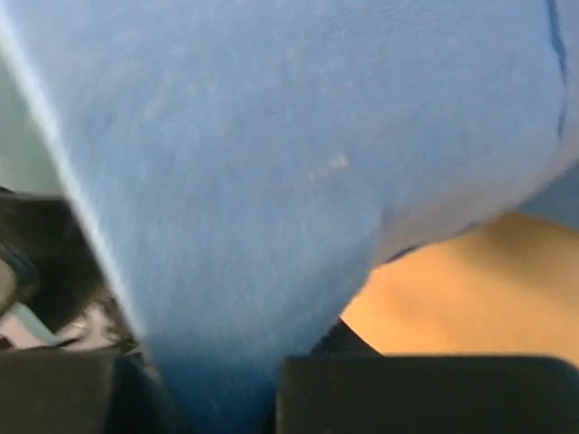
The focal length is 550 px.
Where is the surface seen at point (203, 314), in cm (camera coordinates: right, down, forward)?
(-1.1, 1.2, 7.1)

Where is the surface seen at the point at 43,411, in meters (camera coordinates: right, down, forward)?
(-0.014, 0.011, 0.032)

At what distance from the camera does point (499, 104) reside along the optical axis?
89 mm

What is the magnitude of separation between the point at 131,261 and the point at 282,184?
0.072 ft

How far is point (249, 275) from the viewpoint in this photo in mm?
72

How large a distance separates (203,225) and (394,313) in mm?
168

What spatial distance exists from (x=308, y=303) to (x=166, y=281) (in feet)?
0.065

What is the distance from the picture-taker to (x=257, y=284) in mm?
73

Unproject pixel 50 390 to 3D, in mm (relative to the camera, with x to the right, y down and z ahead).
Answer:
(-14, 10, 33)

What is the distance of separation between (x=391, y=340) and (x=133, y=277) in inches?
7.04

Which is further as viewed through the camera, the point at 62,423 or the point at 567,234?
the point at 567,234

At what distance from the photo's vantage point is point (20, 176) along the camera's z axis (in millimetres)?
654

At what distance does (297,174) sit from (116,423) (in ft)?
0.153

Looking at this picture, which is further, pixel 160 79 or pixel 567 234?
pixel 567 234

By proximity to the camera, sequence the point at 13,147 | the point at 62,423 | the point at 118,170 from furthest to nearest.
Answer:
the point at 13,147, the point at 118,170, the point at 62,423

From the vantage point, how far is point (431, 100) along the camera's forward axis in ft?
0.273

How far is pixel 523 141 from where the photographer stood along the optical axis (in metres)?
0.092

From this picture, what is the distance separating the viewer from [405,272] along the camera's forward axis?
213 mm

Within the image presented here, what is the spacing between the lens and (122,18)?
2.76 inches

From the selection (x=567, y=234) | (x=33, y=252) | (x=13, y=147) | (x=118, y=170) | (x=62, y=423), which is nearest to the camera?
(x=62, y=423)

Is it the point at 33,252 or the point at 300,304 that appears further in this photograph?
the point at 33,252

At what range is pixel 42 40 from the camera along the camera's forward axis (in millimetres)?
68
